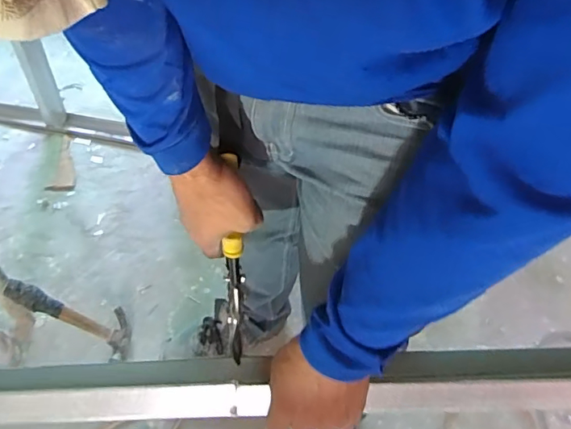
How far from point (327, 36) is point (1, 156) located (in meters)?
1.461

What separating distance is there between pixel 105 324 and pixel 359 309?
34.70 inches

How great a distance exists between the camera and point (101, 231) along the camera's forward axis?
1.277m

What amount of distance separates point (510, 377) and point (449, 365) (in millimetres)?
71

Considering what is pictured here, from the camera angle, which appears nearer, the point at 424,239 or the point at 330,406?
the point at 424,239

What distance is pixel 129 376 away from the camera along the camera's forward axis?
54.6cm

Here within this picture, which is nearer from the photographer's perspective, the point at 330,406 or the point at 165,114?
the point at 165,114

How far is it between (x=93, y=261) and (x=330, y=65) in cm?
110.2

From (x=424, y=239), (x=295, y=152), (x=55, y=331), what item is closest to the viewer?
(x=424, y=239)

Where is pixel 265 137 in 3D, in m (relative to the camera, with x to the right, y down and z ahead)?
(-0.018, -0.070, 0.453)

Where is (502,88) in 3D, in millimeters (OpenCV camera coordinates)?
(97, -57, 228)

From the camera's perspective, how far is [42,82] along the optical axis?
142.2 cm

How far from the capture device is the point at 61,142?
1465 mm

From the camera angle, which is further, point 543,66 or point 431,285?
point 431,285

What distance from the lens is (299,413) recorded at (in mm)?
462

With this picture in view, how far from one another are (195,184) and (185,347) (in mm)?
687

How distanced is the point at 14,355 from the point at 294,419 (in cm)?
86.5

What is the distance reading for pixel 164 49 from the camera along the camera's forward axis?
36.5cm

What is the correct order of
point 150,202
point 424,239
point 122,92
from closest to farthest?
1. point 424,239
2. point 122,92
3. point 150,202

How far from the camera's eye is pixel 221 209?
1.519ft

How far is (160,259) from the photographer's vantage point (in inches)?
48.22

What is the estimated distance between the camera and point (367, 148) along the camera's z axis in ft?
1.337

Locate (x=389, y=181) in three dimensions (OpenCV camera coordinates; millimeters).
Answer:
(83, -26, 406)
